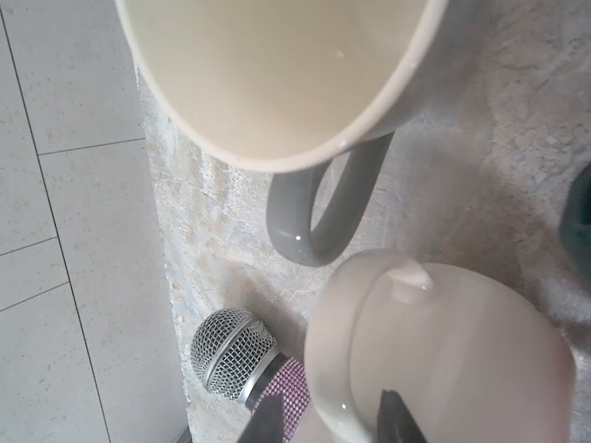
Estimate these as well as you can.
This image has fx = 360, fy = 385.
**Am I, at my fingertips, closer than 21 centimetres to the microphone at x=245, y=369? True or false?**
True

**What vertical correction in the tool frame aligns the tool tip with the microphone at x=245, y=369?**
8.5 centimetres down

